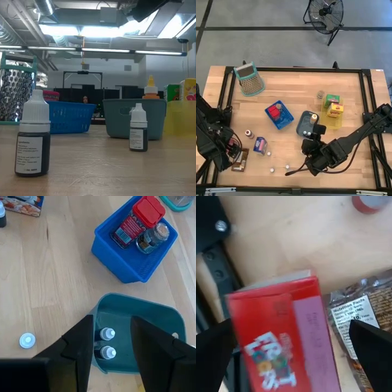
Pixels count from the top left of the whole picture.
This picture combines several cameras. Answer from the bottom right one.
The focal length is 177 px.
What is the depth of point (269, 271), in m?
0.199
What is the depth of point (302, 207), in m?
0.180
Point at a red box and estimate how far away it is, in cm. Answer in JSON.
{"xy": [282, 331], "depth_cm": 7.9}
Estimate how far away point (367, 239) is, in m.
0.175
